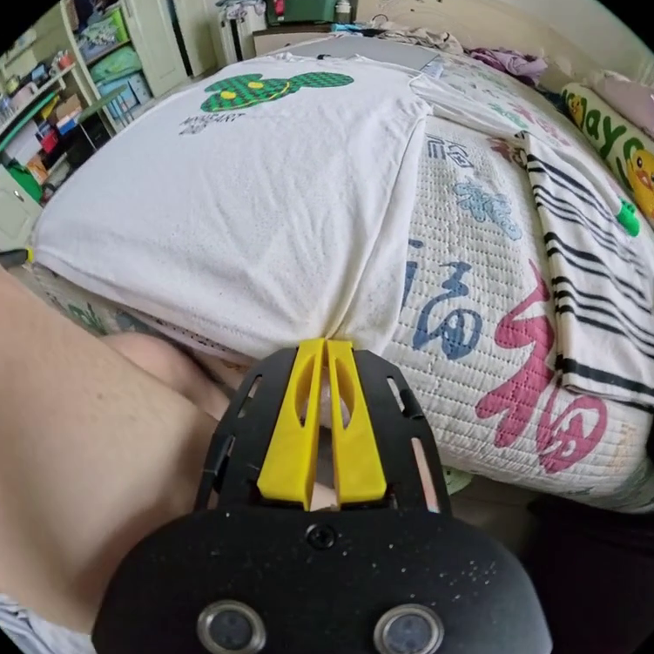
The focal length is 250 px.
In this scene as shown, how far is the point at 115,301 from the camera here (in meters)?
0.215

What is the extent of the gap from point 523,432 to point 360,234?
243 millimetres

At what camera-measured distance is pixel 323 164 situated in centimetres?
25.0

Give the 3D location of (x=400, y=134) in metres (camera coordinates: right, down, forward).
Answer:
(0.103, -0.279, 0.290)

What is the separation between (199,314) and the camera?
19.8 centimetres

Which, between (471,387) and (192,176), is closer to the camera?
(471,387)

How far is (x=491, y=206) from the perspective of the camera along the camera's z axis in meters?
0.245

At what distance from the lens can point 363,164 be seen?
0.255 m

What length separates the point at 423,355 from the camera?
0.637ft

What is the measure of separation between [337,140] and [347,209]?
13.1cm

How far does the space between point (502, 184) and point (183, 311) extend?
1.398 feet

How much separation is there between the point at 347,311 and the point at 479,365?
0.405 feet

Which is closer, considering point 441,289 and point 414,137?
point 441,289

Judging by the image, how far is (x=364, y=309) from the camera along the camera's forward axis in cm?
19.8

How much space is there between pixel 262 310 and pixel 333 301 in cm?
5.8

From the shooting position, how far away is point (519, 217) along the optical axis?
24.5 centimetres

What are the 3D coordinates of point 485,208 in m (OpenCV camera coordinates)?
(0.187, -0.145, 0.244)

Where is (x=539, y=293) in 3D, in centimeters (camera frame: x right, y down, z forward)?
(22.7, -4.2, 20.6)

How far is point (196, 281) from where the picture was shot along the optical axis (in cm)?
20.4

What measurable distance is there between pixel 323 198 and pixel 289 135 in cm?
14.2

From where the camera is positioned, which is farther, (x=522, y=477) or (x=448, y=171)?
(x=448, y=171)
